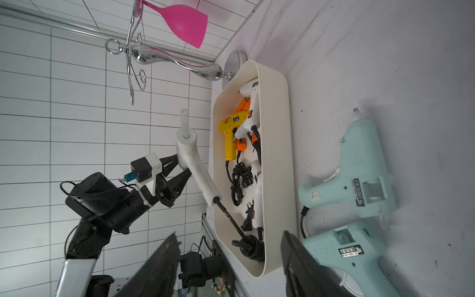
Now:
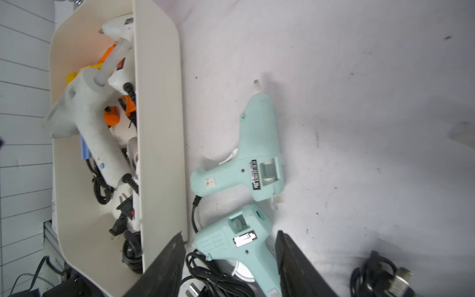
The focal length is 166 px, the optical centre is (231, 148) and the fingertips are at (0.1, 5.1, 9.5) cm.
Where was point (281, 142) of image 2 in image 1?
[390, 163]
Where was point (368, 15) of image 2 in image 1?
out of view
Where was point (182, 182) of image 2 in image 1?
[292, 195]
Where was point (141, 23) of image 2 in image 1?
[262, 84]
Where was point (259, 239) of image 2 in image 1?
[367, 255]
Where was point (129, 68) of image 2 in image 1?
[255, 116]
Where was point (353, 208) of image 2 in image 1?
out of view
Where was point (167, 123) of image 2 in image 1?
[280, 148]
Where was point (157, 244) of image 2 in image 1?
[274, 238]
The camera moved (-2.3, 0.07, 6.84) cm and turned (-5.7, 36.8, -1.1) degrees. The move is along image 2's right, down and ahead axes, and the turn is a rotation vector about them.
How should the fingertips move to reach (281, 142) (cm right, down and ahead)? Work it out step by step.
Match in image 1: (390, 163)
Lens distortion: small
Corrected for the turn = (390, 163) rotated by (5.7, -36.8, 1.1) degrees = (251, 145)
Shift in x = 251 - 281 = -30 px
Pixels from centre = 251 - 231 = 20 px
Depth = (focal length * move right - pixels from centre * move ahead) / shift = (166 * (-2.3) - 20 * 6.84) / (-30) = (-381.8 - 136.8) / (-30) = -518.6 / (-30) = 17.3 cm
Right of the camera = (x - centre x) * depth / focal length = (281 - 231) * 17.3 / 166 = 5.2 cm
Down from the camera = (y - centre y) * depth / focal length = (142 - 148) * 17.3 / 166 = -0.6 cm
Offset = (right, down, depth) - fingertips = (5.2, -0.6, 17.3) - (0.1, 5.1, 9.5) = (5.1, -5.7, 7.8) cm
Is that point where the fingertips would close? no
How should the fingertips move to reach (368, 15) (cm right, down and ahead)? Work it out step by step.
Match in image 1: out of view, so can't triangulate
Estimated depth ≈ 13.7 cm
Right of the camera ≈ 11.4 cm
Down from the camera ≈ -10.2 cm
Offset = (right, down, depth) - fingertips = (11.4, -10.2, 13.7) - (0.1, 5.1, 9.5) = (11.3, -15.3, 4.2) cm
Is that point where the fingertips would close? no
